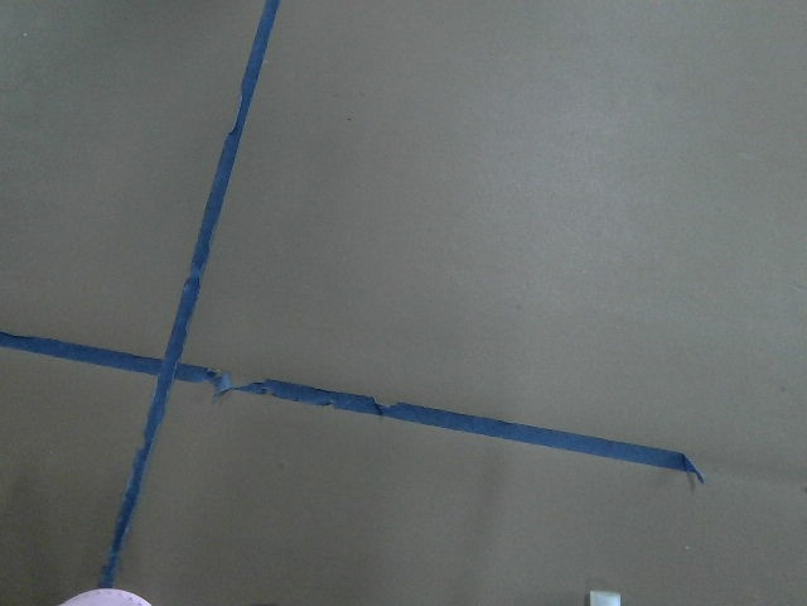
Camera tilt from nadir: 16°
